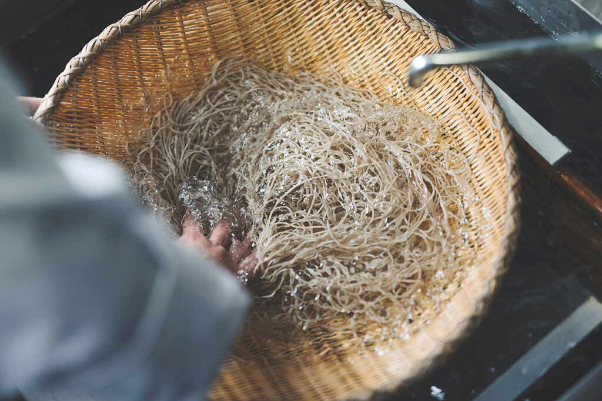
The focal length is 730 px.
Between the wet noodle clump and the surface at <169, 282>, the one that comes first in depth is the surface at <169, 282>.
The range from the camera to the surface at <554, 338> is 27.9 in.
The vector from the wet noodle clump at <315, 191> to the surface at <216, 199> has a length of 4.3 in.
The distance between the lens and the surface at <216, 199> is 31.1 in.
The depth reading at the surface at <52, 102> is 30.1 in.
